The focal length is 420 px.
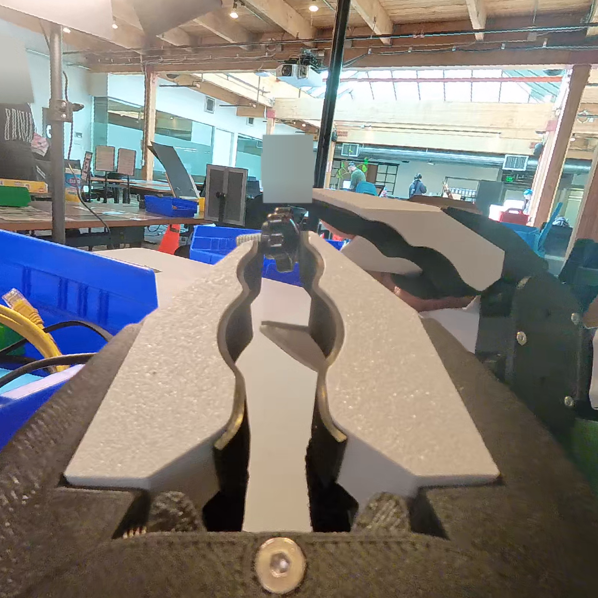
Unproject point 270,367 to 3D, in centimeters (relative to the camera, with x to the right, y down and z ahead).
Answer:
(-3.0, 6.6, 40.8)

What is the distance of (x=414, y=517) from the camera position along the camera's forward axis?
65 millimetres

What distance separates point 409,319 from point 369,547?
54mm

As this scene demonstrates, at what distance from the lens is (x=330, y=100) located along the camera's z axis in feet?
5.143

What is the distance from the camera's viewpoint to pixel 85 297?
1.055ft

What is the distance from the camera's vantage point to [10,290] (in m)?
0.357

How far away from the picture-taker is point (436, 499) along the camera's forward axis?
0.063m

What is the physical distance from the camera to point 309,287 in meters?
0.130

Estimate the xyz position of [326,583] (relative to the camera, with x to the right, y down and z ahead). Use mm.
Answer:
(3, 33, 50)

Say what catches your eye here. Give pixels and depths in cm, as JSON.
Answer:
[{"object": "blue bin", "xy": [25, 271], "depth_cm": 34.6}]

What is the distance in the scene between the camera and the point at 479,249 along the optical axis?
18.9 centimetres

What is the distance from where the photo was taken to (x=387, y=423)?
2.90 inches
